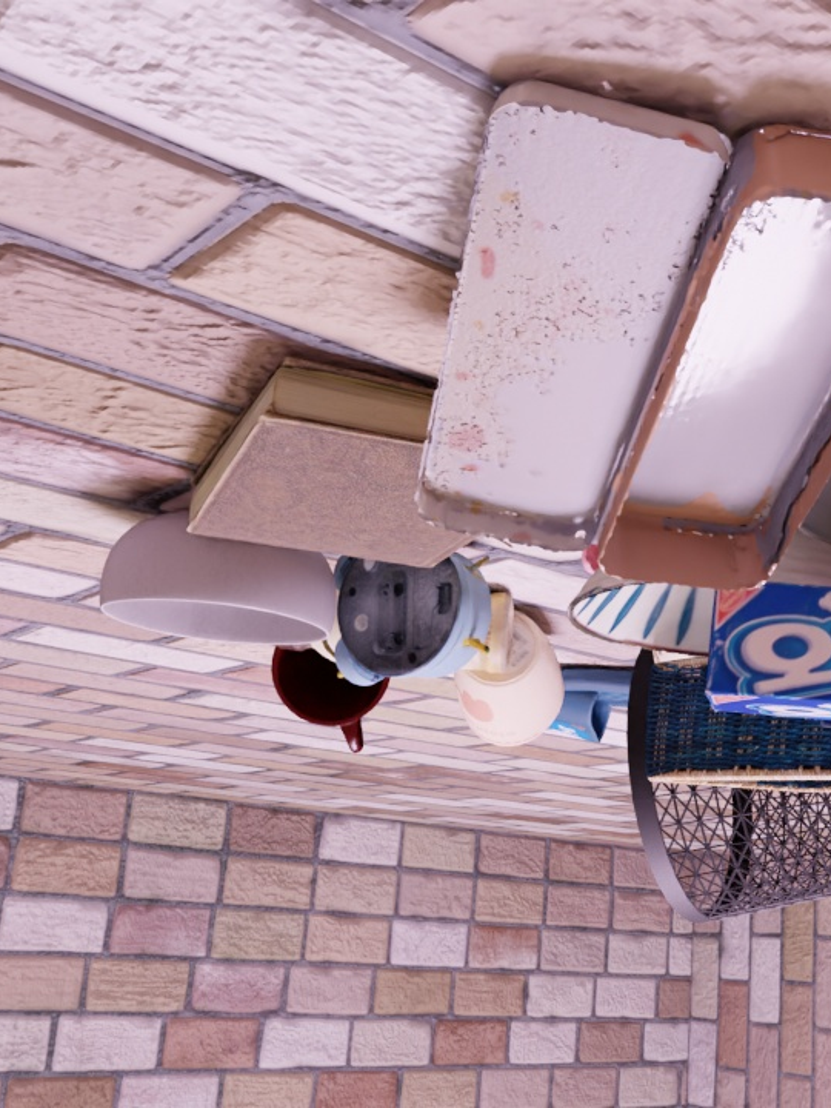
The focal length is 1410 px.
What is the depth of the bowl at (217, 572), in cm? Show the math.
Opposite edges: (105, 560), (336, 612)
Real size ≈ 14.1 cm
Size in the image = √((336 - 105)² + (612 - 560)²) = 237 px
Distance = focal length × real size / size in the image = 1410 × 14.1 / 237 = 83.9 cm
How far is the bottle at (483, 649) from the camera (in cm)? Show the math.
Opposite edges: (315, 652), (512, 595)
Real size ≈ 14.4 cm
Size in the image = √((512 - 315)² + (652 - 595)²) = 205 px
Distance = focal length × real size / size in the image = 1410 × 14.4 / 205 = 99.0 cm
